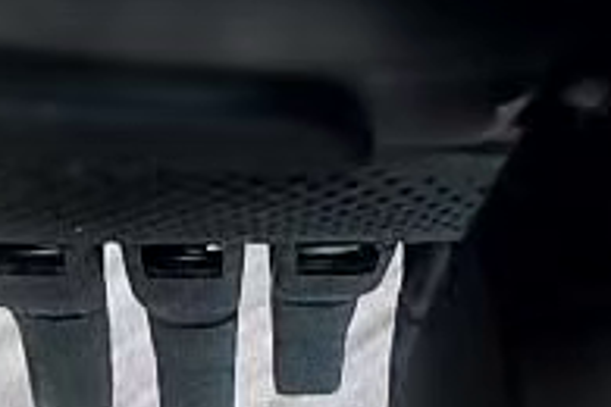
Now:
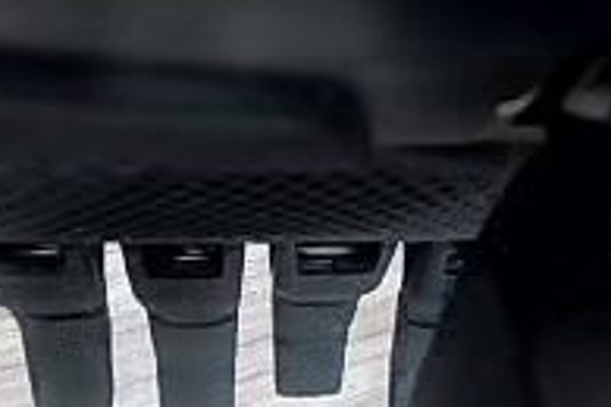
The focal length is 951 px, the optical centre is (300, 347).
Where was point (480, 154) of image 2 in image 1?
on the gripper
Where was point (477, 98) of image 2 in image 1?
on the gripper
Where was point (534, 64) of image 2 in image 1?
on the gripper
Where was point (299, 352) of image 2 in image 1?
on the gripper
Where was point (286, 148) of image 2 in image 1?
on the gripper
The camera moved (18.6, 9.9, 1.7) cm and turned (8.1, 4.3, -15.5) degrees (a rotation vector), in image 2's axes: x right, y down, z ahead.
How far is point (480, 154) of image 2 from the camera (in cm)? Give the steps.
In image 1: it moves with the camera, so can't triangulate
Depth: about 7.2 cm
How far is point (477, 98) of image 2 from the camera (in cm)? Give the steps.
In image 1: it moves with the camera, so can't triangulate
Depth: about 6.4 cm
